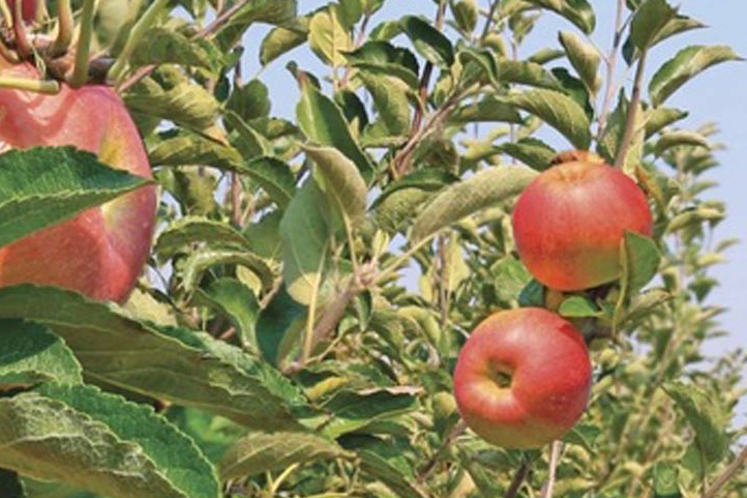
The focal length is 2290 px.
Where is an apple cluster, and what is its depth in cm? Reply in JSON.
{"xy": [542, 344], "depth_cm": 94.2}
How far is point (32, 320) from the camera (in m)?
0.629
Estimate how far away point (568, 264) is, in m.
0.935
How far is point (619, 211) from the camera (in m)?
0.903
